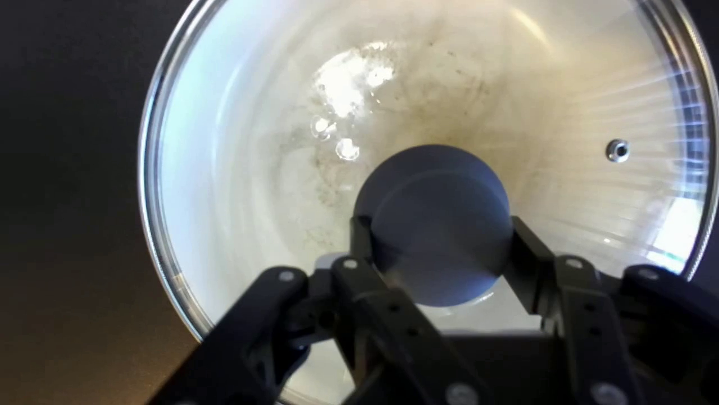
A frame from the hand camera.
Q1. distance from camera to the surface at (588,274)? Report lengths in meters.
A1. ~0.120 m

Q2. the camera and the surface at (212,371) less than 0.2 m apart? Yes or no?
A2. yes

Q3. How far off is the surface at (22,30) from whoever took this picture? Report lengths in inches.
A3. ~10.9 in

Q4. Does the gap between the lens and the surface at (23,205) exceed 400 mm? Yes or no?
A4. no

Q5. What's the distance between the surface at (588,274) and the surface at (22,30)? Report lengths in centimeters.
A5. ~36.1 cm

